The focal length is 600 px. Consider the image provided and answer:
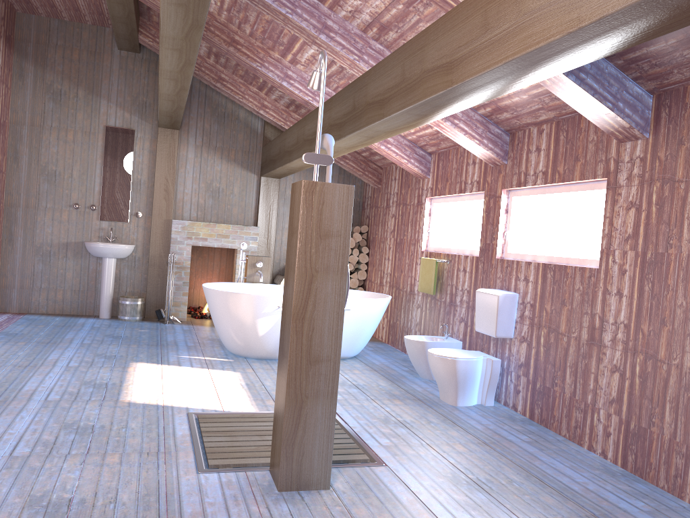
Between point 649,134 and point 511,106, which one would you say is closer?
point 649,134

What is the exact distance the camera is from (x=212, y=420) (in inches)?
149

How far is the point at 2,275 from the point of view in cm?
730

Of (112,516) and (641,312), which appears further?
(641,312)

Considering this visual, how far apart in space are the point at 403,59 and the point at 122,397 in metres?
2.92

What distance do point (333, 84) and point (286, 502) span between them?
429 centimetres

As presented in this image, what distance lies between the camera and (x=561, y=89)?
348cm

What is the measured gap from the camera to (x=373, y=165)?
7883mm

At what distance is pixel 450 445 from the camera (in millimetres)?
3703

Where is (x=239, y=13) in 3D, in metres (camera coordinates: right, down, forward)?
(-0.96, -2.23, 5.44)

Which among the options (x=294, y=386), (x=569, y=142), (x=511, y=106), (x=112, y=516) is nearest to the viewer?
(x=112, y=516)

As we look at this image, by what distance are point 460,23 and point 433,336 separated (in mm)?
3453

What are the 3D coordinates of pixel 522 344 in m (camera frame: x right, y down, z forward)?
(1.37, 0.66, 4.60)

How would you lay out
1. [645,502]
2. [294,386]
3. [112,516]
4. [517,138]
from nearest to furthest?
1. [112,516]
2. [294,386]
3. [645,502]
4. [517,138]

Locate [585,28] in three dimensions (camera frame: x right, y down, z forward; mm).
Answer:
(803, -767, 1992)

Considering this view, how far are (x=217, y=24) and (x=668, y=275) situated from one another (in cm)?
453

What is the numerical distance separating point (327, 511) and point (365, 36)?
11.3 ft

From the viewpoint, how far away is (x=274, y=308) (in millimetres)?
5575

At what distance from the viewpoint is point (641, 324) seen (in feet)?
11.4

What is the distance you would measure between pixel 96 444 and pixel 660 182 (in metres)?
3.47

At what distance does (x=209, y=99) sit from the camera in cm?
792

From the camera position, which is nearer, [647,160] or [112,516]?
[112,516]

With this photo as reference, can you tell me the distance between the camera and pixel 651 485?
3310 millimetres
